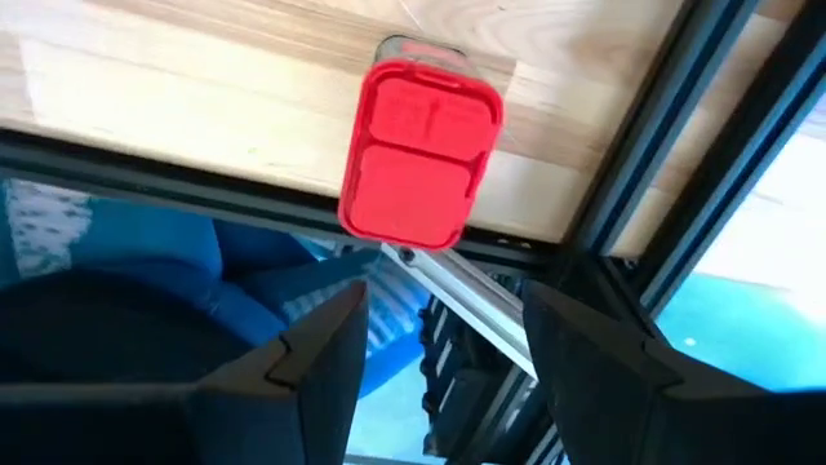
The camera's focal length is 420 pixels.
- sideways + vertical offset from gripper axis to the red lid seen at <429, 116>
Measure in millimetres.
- Shift 5 mm left and 42 mm up.
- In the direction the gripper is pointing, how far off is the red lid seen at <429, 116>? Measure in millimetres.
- Still 46 mm.
